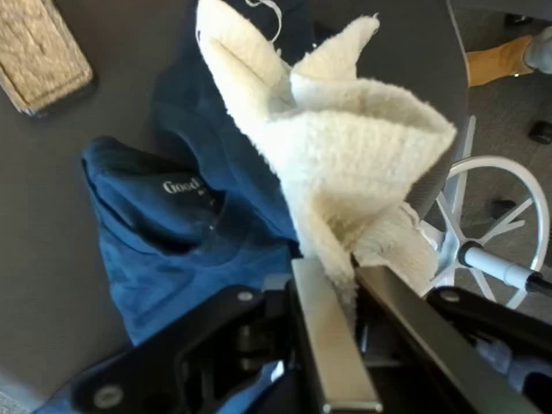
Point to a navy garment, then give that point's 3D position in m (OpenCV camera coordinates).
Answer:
[245,253], at (-0.017, 0.027, 0.239)

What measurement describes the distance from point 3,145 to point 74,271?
95mm

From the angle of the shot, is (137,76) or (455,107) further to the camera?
(455,107)

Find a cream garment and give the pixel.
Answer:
(355,144)

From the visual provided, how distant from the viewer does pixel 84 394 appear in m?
0.08

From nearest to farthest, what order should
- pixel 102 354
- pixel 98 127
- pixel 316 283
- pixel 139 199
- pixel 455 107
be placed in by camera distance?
pixel 316 283
pixel 139 199
pixel 98 127
pixel 102 354
pixel 455 107

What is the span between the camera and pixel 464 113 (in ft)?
1.23

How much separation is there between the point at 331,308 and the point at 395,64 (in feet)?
0.92

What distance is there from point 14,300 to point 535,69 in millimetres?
1365

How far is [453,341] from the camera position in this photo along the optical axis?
9.6cm

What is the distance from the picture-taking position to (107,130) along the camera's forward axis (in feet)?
0.89

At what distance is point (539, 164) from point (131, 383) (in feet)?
5.27

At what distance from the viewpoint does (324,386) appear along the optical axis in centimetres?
7.6

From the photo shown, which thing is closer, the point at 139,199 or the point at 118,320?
the point at 139,199

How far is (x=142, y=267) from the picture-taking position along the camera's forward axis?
0.808 feet

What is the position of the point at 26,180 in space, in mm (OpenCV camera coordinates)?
(-160, -17, 259)

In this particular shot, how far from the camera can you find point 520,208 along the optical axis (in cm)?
114.5

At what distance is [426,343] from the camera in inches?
3.75

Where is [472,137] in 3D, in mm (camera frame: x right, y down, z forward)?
(543, -193, 1222)
